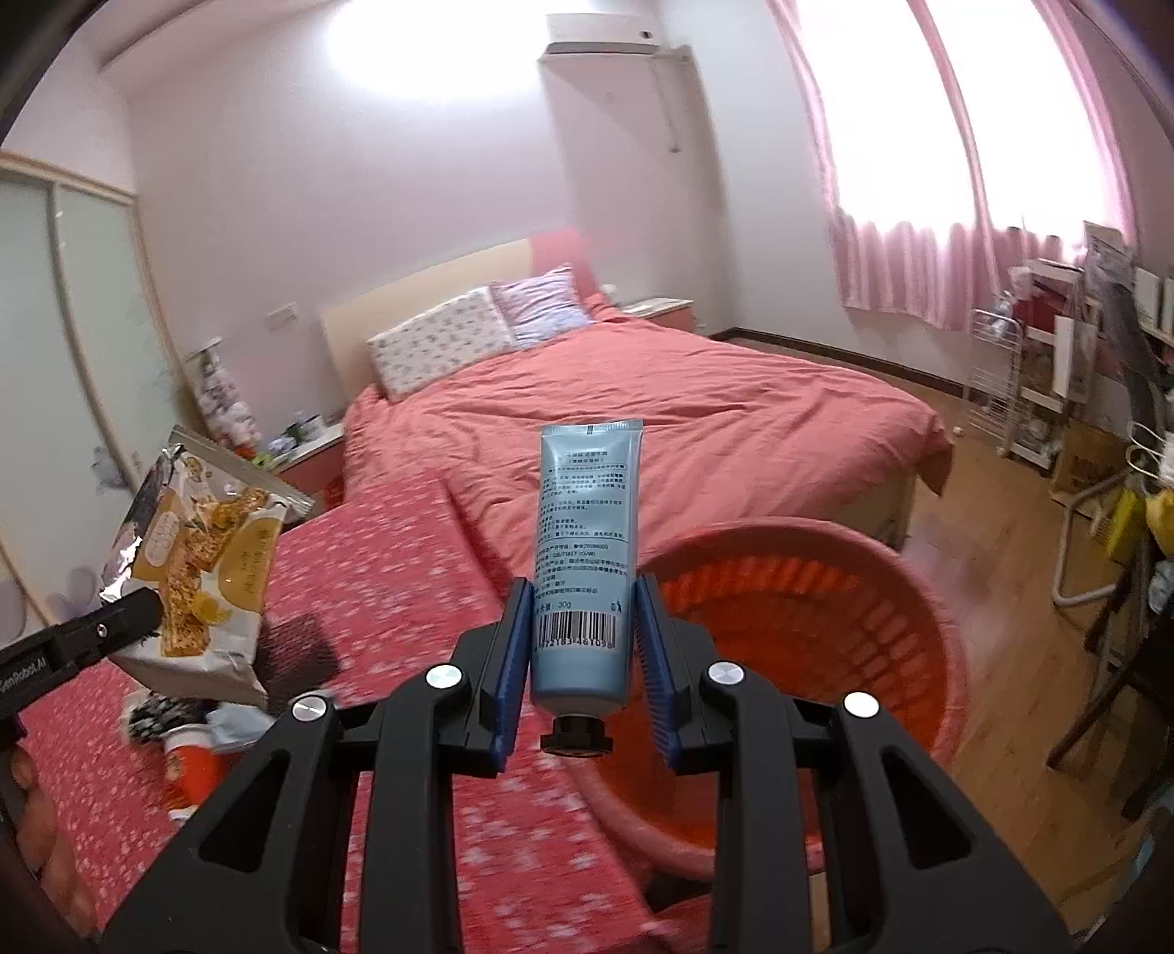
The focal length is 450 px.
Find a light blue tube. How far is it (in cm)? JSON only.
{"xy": [587, 544], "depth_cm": 11.5}
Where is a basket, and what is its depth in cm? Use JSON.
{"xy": [902, 609], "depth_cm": 24.8}
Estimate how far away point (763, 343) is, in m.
2.836
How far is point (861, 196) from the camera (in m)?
1.628
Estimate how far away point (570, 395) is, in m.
1.423
